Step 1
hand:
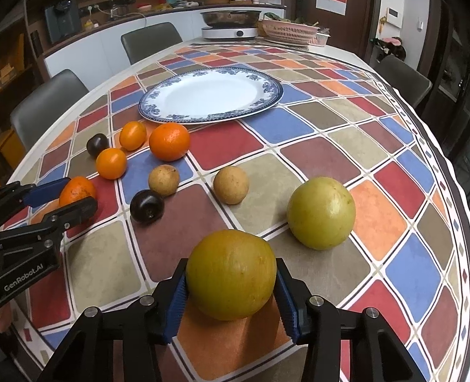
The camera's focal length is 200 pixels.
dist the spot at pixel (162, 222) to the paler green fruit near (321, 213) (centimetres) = 11
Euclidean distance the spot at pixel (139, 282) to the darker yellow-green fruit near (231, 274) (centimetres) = 8
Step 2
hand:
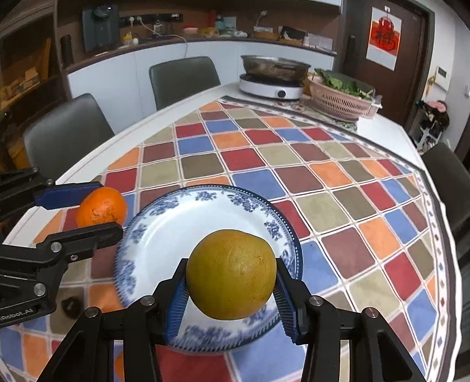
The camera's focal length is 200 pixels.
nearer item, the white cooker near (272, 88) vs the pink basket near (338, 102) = pink basket
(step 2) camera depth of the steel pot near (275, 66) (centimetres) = 53
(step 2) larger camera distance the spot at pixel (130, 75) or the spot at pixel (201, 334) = spot at pixel (130, 75)
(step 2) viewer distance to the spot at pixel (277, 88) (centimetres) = 58
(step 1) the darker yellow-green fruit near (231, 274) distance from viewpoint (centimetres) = 8
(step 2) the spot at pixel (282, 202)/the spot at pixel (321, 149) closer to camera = spot at pixel (282, 202)
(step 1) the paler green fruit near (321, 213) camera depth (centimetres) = 11
